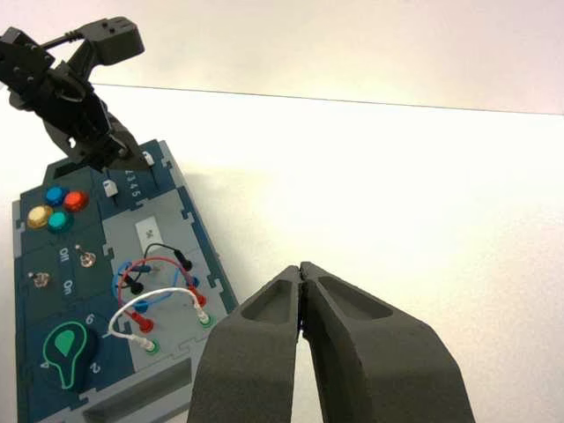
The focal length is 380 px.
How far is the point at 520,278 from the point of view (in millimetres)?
442

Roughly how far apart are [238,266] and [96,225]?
183 millimetres

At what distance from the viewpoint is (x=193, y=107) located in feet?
2.324

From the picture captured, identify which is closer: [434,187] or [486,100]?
[434,187]

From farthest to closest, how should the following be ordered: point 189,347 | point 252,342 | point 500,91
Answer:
point 500,91 → point 189,347 → point 252,342

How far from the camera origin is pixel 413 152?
22.74 inches

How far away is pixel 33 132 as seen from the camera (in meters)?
0.725

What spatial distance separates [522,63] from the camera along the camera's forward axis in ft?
1.764

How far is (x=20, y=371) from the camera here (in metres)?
0.360

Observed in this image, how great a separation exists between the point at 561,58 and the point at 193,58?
1.895 ft

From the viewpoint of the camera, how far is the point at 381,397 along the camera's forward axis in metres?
0.070

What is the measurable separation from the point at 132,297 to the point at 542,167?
0.565 m

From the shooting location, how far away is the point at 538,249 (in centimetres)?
45.9

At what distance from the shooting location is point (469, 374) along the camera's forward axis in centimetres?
38.9

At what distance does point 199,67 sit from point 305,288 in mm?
661

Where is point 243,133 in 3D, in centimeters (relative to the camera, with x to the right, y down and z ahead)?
(-6.7, -13.5, 65.0)

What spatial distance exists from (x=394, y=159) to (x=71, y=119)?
432mm

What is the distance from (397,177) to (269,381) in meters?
0.518

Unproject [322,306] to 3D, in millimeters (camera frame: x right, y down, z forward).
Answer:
(11, 26, 103)

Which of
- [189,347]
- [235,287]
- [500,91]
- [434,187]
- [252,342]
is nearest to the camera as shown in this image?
[252,342]

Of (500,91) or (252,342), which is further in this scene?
(500,91)

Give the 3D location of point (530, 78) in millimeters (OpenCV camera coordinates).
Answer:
(369, -197, 553)

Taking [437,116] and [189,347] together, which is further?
[437,116]
